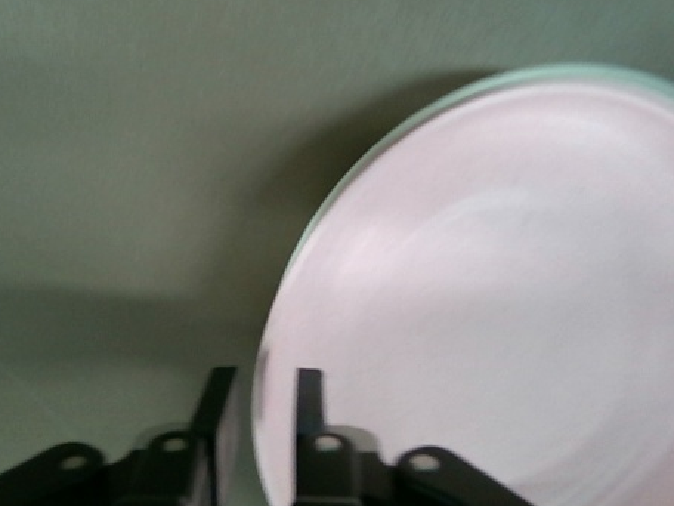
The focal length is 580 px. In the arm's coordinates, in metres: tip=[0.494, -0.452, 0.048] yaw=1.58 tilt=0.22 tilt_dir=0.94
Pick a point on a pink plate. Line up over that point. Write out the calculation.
Pink plate: at (528, 287)
Going straight down, the gripper lands at: (259, 394)
Offset right in the picture ~ 0.103 m
Offset up in the picture ~ 0.019 m
Picture right, in the arm's axes = (cos(yaw), sin(yaw)) = (cos(1.58), sin(1.58)) = (-0.009, 1.000)
Picture up, in the arm's axes = (-sin(yaw), cos(yaw)) = (-1.000, -0.009)
Move = offset right * picture right + offset up * picture up = 0.103 * (-0.009, 1.000) + 0.019 * (-1.000, -0.009) = (-0.020, 0.103) m
New position = tip + move = (0.494, -0.452) + (-0.020, 0.103) = (0.474, -0.349) m
Length of the move = sqrt((-0.020)**2 + 0.103**2) = 0.105 m
Lined up before the move (within 0.02 m)? 0.105 >= 0.02, so no
